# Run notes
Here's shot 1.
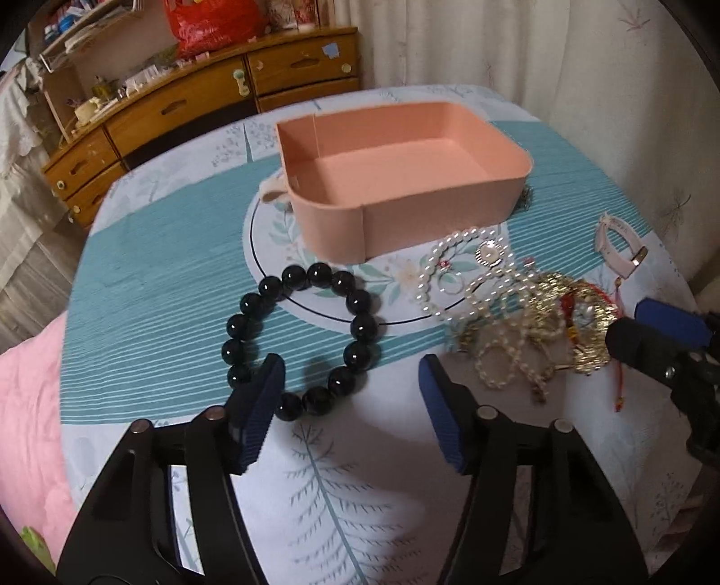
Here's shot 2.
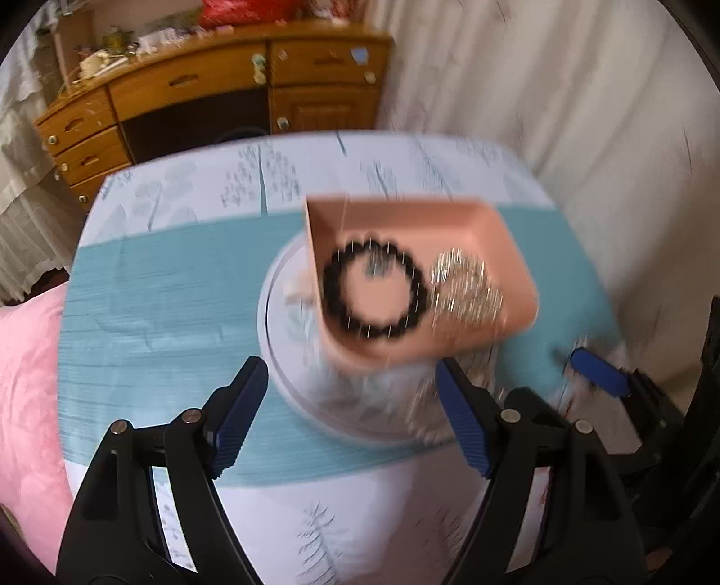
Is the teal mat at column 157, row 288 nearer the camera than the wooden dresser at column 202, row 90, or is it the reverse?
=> The teal mat.
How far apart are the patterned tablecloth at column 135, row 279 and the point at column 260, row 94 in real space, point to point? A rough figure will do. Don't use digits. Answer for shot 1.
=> Seventy-five centimetres.
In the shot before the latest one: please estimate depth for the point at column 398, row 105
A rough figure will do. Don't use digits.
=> Twenty-one centimetres.
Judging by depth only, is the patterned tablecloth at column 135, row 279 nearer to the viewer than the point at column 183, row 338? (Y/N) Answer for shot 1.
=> N.
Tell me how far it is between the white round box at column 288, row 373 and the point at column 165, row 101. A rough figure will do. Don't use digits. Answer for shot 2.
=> Eighty-four centimetres.
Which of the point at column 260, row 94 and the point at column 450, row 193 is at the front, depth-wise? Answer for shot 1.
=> The point at column 450, row 193.
